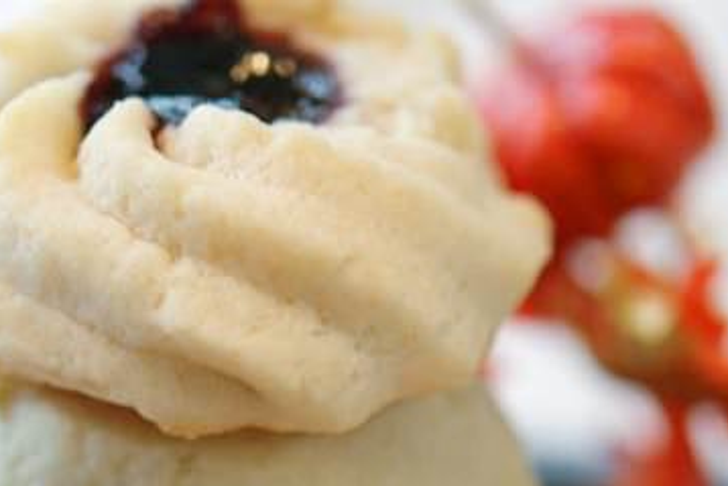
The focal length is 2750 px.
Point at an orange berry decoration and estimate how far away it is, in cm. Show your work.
Position in the image: (598, 116)
Edges: (511, 184), (688, 47)
Span in the image = √((688 - 511)² + (184 - 47)²) = 224 px
Real span ≈ 2.4 cm
Depth = focal length · real span / span in the image = 2750 · 2.4 / 224 = 29.5 cm
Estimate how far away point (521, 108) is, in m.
0.304
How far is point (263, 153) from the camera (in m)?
0.209
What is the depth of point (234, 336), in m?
0.205
